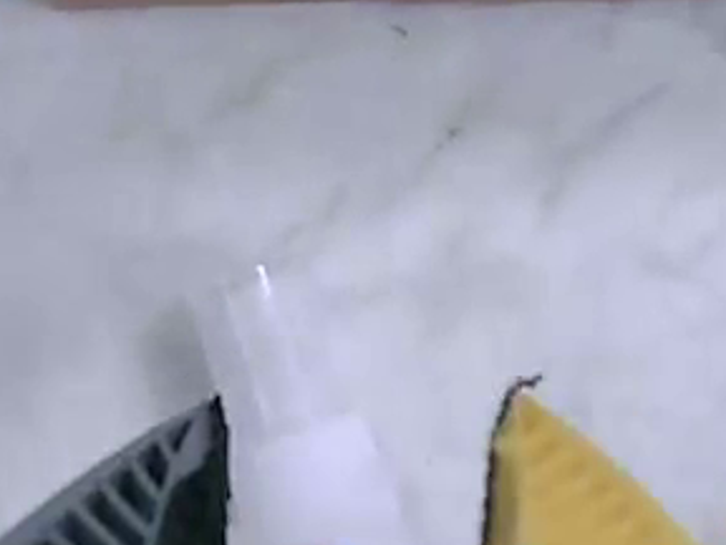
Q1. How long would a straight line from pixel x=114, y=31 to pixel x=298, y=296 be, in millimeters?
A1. About 55 mm.

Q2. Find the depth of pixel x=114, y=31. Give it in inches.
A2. About 7.6 in from the camera.

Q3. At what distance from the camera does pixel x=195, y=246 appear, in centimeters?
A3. About 18.9 cm from the camera.

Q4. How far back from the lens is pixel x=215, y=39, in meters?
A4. 0.195 m.

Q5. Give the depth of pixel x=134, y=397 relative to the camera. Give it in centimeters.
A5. It's about 18.5 cm away.

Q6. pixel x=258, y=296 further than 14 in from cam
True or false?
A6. False.

